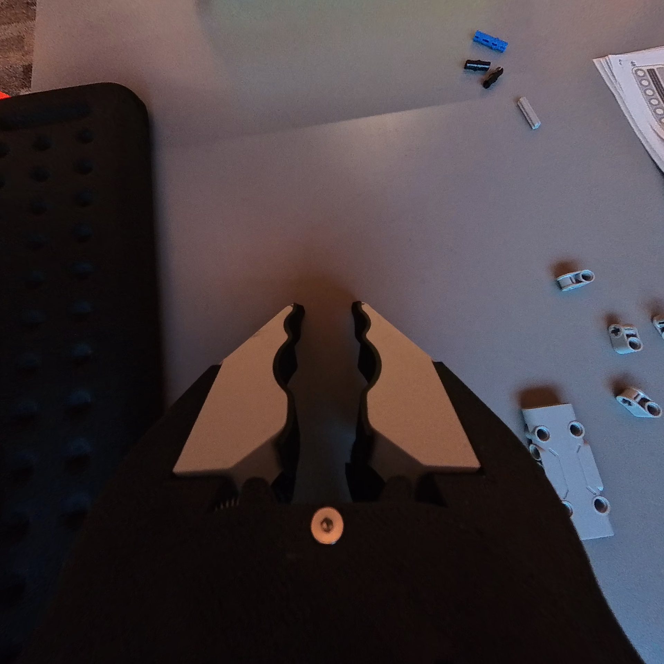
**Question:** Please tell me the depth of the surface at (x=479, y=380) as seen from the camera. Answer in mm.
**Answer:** 146 mm from the camera.

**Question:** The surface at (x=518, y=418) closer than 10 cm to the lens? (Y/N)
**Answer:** N

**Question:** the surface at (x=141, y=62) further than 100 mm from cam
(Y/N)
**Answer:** Y

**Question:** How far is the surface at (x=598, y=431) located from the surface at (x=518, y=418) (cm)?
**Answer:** It's about 3.9 cm.

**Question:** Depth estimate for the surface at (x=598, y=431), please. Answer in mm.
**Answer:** Estimated at 139 mm.

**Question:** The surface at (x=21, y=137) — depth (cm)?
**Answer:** 15.8 cm from the camera.

